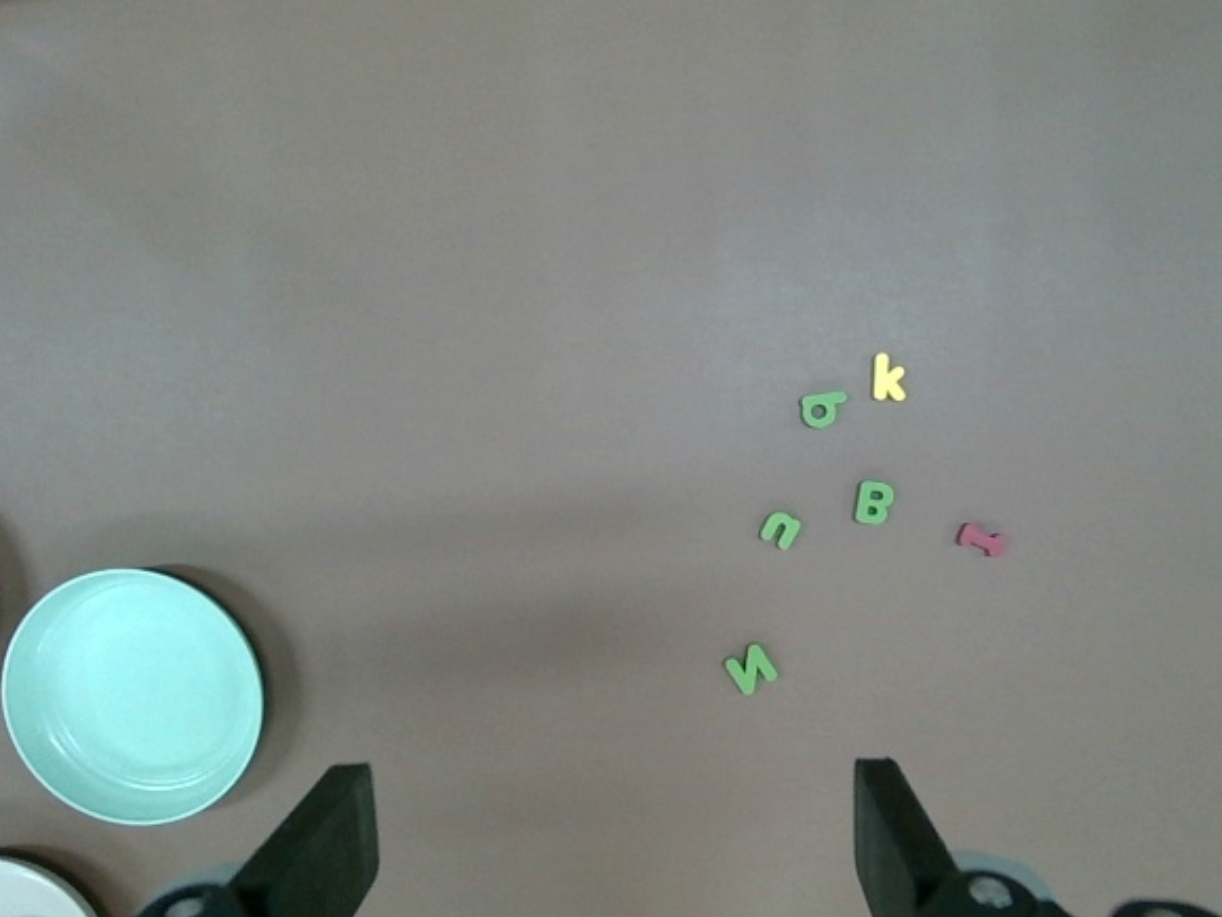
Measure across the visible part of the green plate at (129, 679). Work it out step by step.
True size ≈ 19.6 cm
Edges: (132, 570), (132, 823)
Size in the image = 823 - 570 = 253 px
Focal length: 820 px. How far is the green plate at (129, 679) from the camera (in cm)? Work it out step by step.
Distance from the camera = focal length × true size / size in the image = 820 × 19.6 / 253 = 63.5 cm
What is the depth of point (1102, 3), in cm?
56.5
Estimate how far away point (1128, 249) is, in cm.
58.0
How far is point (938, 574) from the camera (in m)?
0.61
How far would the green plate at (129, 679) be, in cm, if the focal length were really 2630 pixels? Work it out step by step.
Distance from the camera = focal length × true size / size in the image = 2630 × 19.6 / 253 = 203.7 cm
